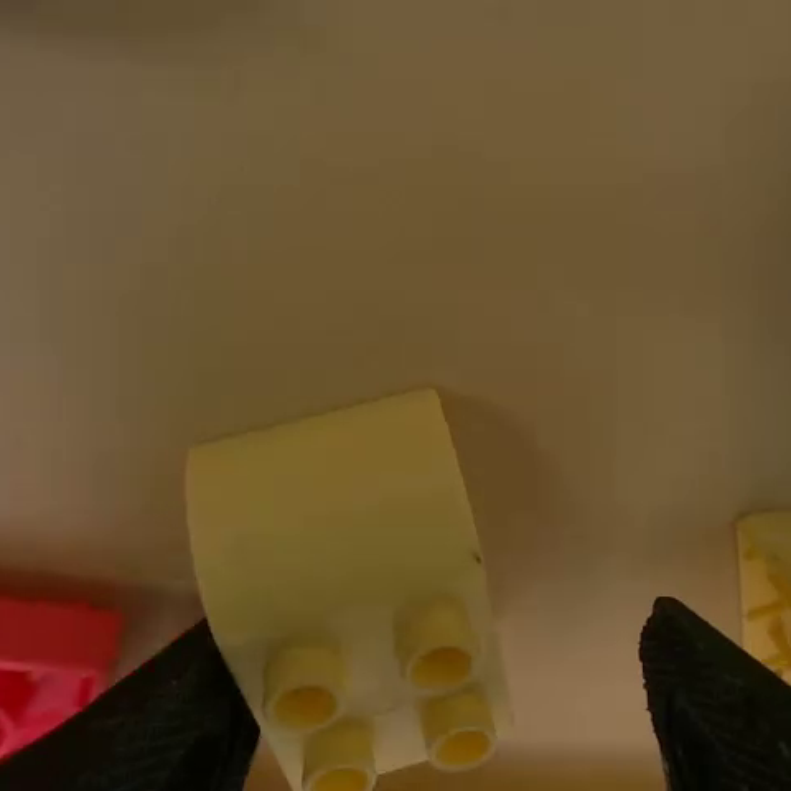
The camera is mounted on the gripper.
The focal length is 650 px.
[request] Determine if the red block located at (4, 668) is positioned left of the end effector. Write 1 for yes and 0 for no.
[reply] 1
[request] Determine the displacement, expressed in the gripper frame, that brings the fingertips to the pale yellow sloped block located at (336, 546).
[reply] left: 0.013 m / up: 0.027 m / back: 0.013 m
